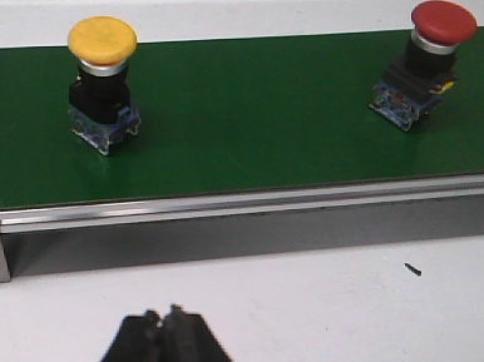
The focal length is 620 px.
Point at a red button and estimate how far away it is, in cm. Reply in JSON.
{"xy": [445, 23], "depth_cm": 37.5}
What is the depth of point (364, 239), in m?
0.452
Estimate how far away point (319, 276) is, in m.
0.429
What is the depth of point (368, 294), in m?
0.422
